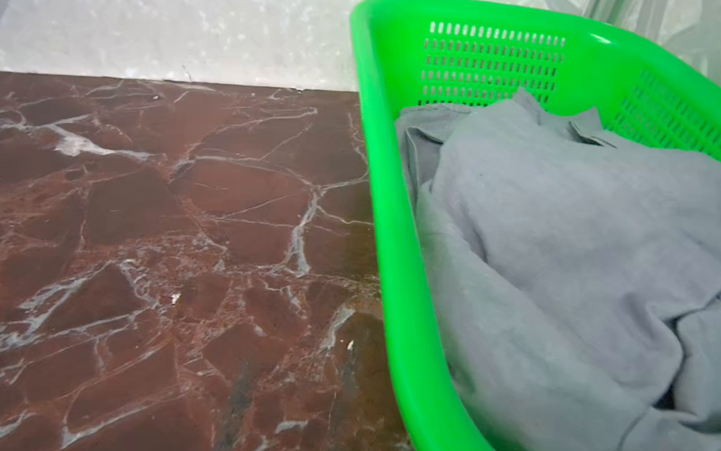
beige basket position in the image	no beige basket in view
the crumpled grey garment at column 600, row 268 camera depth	21.4 centimeters
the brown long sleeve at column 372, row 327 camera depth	no brown long sleeve in this image
